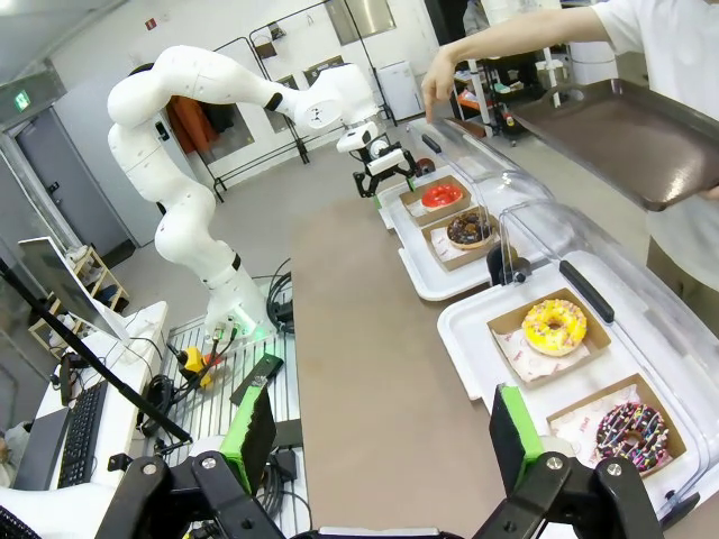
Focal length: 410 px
- From the camera, how far is the point at [117, 139]? Reply in plain English.
- 749 millimeters from the camera.
- From the camera, how far is the point at [291, 318]? Reply in plain English.
- 1044 millimeters from the camera.
- From the camera, how far is the point at [470, 335]? Reply in plain English.
- 620 millimeters from the camera.
- From the camera, how far is the point at [380, 457]? Reply in plain English.
- 527 millimeters from the camera.
